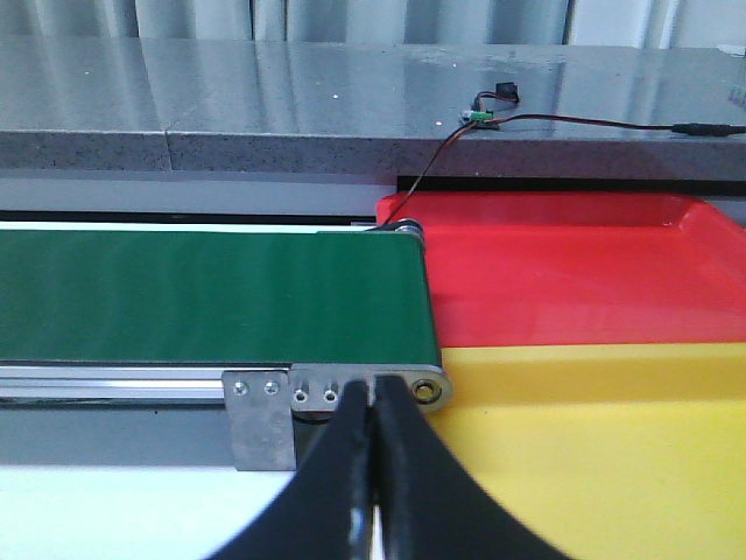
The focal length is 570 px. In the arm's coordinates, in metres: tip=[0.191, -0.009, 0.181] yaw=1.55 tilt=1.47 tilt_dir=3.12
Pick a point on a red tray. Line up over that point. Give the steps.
Red tray: pixel (529, 267)
Spot straight below the gripper: below the image
Offset right in the image ≈ 0.137 m
Offset up in the image ≈ 0.376 m
Image right, in the arm's axes = (cos(yaw), sin(yaw)) = (cos(1.55), sin(1.55)) = (0.021, 1.000)
Image up, in the arm's axes = (-sin(yaw), cos(yaw)) = (-1.000, 0.021)
Move = offset right * image right + offset up * image up = 0.137 * (0.021, 1.000) + 0.376 * (-1.000, 0.021) = (-0.373, 0.145) m
Target = tip + move = (0.191, -0.009) + (-0.373, 0.145) = (-0.182, 0.136) m
Distance to move = sqrt((-0.373)^2 + 0.145^2) = 0.400 m
Lined up already (within 0.02 m)? 0.400 >= 0.02, so no
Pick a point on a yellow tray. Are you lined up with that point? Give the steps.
Yellow tray: pixel (610, 446)
Spot straight below the gripper: below the image
Offset right in the image ≈ 0.131 m
Offset up in the image ≈ 0.162 m
Image right, in the arm's axes = (cos(yaw), sin(yaw)) = (cos(1.55), sin(1.55)) = (0.021, 1.000)
Image up, in the arm's axes = (-sin(yaw), cos(yaw)) = (-1.000, 0.021)
Move = offset right * image right + offset up * image up = 0.131 * (0.021, 1.000) + 0.162 * (-1.000, 0.021) = (-0.159, 0.134) m
Target = tip + move = (0.191, -0.009) + (-0.159, 0.134) = (0.032, 0.125) m
Distance to move = sqrt((-0.159)^2 + 0.134^2) = 0.208 m
Lined up (within 0.02 m)? 0.208 >= 0.02, so no
